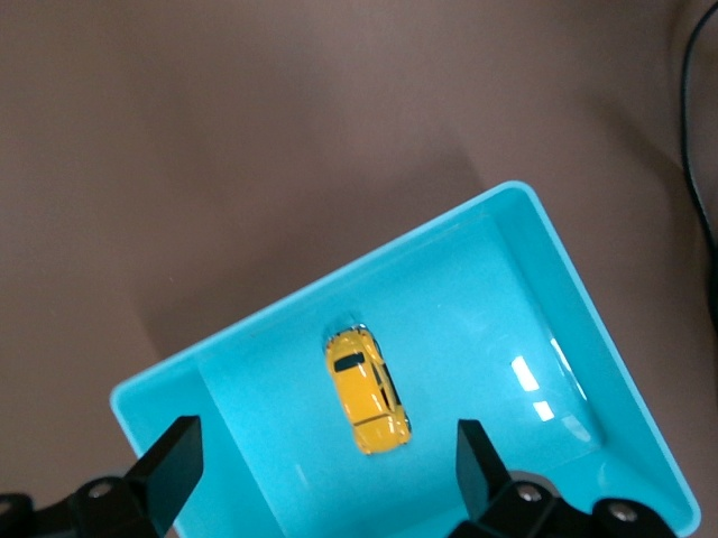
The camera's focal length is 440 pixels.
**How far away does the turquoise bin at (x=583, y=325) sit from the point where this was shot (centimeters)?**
Looks like 27.7 cm.

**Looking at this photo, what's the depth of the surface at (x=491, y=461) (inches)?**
4.7 in, roughly.

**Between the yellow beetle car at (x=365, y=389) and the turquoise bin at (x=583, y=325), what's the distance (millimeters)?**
Approximately 168 mm.

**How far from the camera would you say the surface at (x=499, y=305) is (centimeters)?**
Somewhere near 36.1 cm.

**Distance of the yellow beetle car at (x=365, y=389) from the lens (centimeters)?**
It's roughly 34.8 cm from the lens.

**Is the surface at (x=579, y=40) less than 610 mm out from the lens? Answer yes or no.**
Yes.

